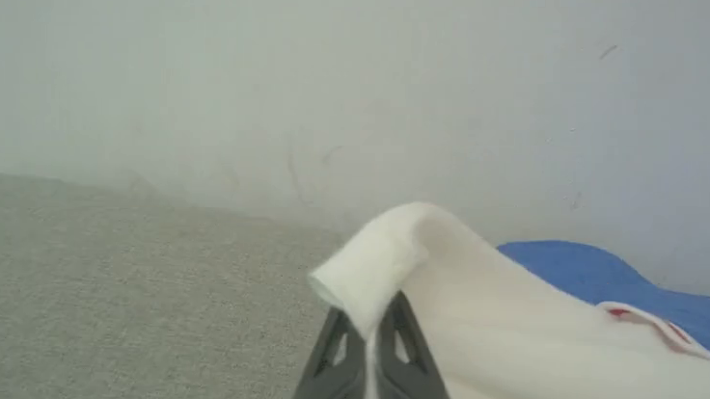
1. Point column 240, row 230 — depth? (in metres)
0.336 m
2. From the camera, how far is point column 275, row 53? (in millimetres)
423 mm
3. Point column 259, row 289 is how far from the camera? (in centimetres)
27.8 cm
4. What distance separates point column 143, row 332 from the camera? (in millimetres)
236 mm
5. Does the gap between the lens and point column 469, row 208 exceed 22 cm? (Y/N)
Y
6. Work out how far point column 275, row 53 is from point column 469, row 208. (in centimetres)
22.6 cm
